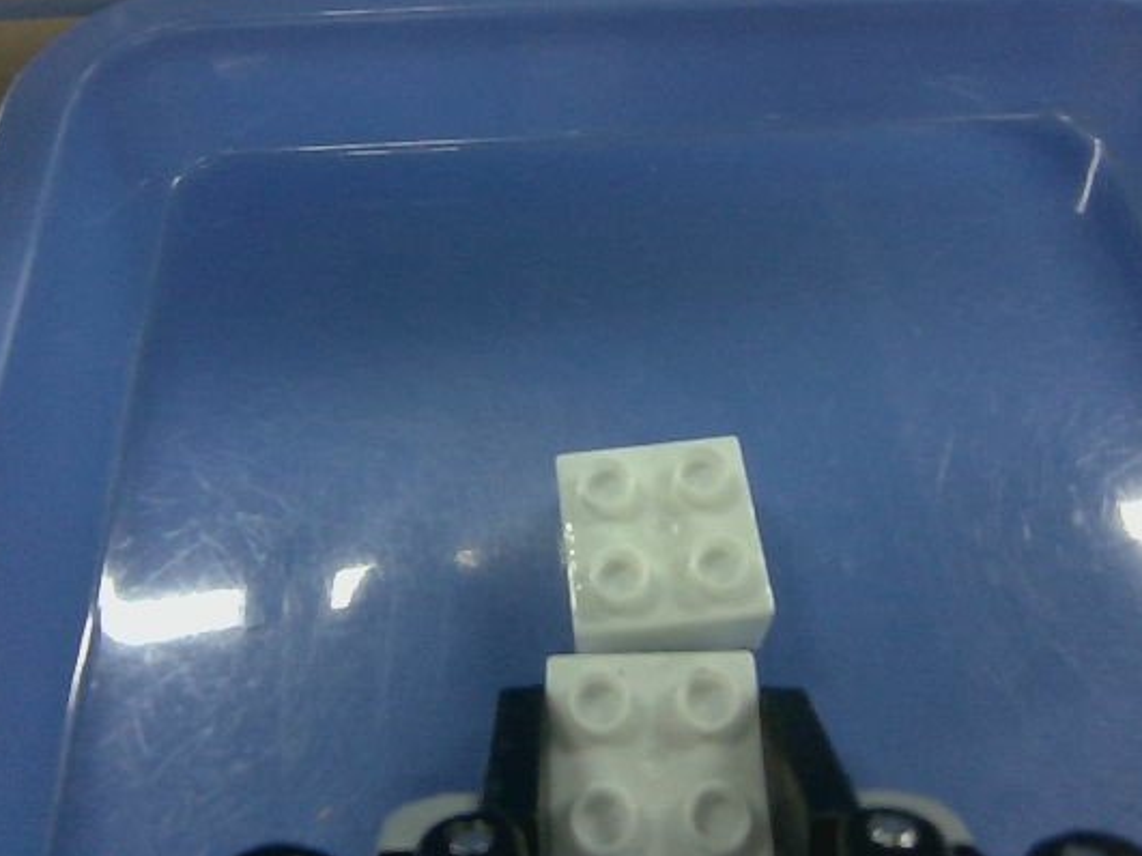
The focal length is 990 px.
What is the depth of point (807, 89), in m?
0.233
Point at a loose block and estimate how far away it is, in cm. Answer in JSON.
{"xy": [661, 540], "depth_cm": 16.2}
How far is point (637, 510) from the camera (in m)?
0.165
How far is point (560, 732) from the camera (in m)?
0.143
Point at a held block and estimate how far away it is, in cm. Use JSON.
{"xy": [657, 768], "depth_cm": 14.3}
